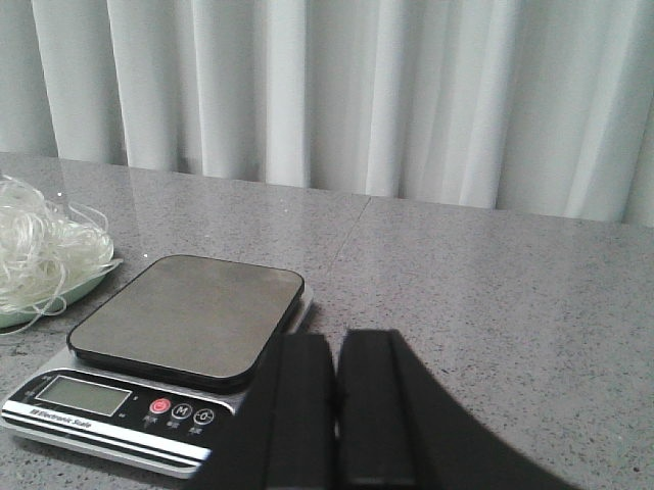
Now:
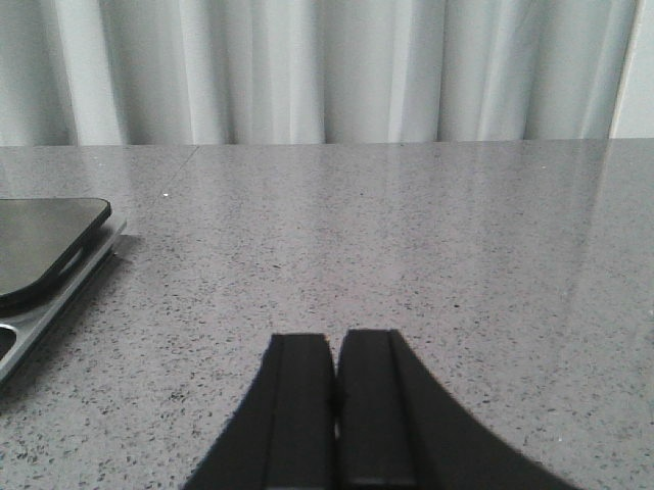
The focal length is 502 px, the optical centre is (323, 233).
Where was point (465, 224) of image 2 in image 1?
[650, 352]
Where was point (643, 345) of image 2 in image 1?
out of view
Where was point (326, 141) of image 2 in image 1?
[496, 204]
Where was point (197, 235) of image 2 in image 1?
[370, 313]
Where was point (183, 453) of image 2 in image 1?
out of view
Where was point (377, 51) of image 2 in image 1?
[568, 123]
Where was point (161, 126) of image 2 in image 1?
[339, 172]
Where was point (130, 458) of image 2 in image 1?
out of view
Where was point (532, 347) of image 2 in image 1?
out of view
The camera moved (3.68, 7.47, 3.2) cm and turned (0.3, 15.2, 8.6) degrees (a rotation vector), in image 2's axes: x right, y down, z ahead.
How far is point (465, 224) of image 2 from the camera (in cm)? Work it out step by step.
Match in image 1: (650, 352)
Lens distortion: small
Without the rotation = (650, 352) rotated by (-0.3, -15.2, -8.6) degrees = (497, 305)
Disparity in y = 305 − 224 = 81 px
Pixels from centre = 305 − 233 = 72 px
Depth = (focal length × move down − pixels from centre × move ahead) ÷ disparity = (502 × 7.47 − 72 × 3.2) ÷ 81 = (3749.94 − 230.4) ÷ 81 = 3519.54 ÷ 81 = 43.5 cm
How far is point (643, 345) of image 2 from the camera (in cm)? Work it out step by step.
Match in image 1: out of view, so can't triangulate
Depth ≈ 27.5 cm
